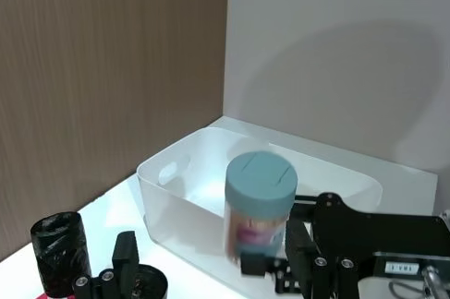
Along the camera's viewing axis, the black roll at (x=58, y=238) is 32.7 cm out.
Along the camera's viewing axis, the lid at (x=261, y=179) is 24.9 cm out.
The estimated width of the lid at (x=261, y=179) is 4.8 cm.
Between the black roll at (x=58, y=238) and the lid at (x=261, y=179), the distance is 19.8 cm.
